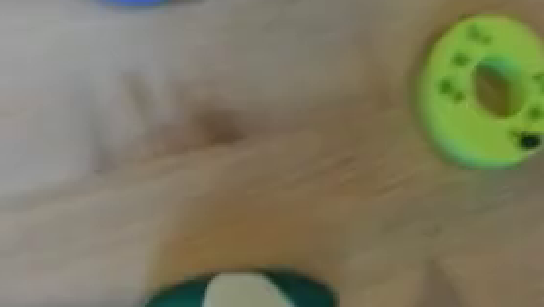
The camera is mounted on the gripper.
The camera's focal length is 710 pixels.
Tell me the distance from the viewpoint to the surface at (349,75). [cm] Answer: approx. 42.8 cm
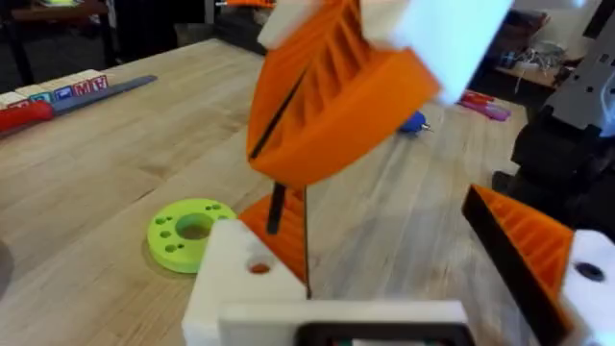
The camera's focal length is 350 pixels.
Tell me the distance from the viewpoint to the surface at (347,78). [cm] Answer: approx. 9.5 cm
